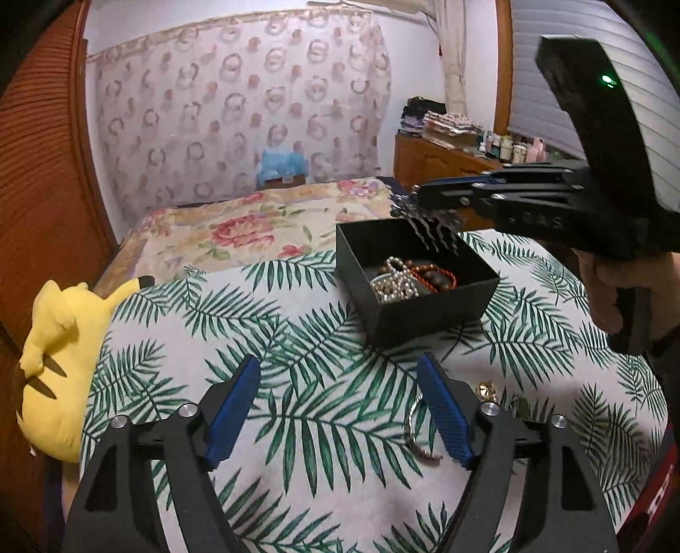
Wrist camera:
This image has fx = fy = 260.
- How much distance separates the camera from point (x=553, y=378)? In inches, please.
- 7.4 inches.
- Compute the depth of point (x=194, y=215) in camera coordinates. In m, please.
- 1.127 meters.
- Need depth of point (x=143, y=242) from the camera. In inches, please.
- 34.9 inches.
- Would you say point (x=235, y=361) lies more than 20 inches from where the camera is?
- No.
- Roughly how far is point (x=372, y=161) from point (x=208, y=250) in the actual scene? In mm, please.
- 1656 millimeters.
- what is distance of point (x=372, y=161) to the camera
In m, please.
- 2.021 meters.
